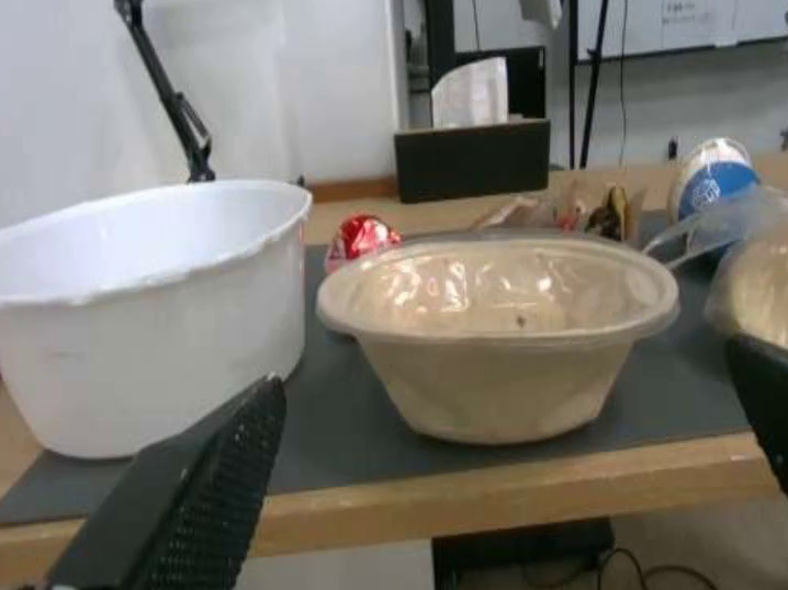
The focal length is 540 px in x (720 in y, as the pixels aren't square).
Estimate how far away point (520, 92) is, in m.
2.762
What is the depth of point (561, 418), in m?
0.295
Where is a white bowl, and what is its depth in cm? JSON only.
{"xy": [496, 338], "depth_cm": 25.2}
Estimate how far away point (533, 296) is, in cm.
36.8
